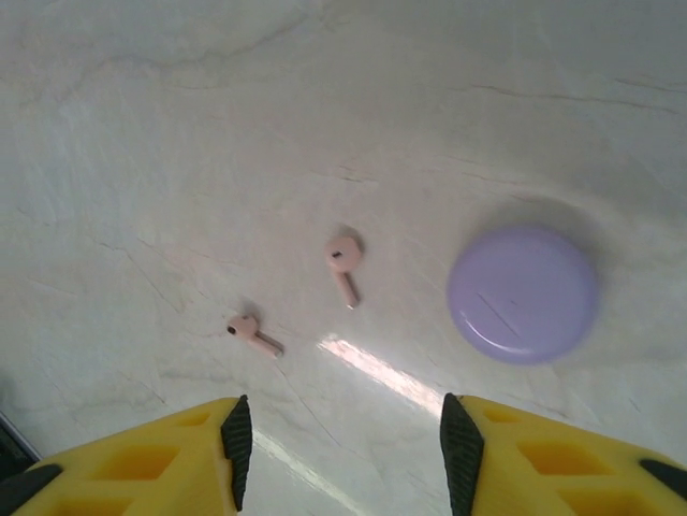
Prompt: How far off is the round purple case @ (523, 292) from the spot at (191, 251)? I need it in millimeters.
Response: My estimate is 181 millimeters.

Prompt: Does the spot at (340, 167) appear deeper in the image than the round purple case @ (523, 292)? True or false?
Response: True

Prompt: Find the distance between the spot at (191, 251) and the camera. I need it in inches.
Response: Roughly 10 inches from the viewpoint.

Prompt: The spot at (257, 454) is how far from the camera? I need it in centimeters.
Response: Looks like 24 centimeters.

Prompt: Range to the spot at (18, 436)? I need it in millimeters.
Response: It's about 392 millimeters away.

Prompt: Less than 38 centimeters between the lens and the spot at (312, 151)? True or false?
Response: True

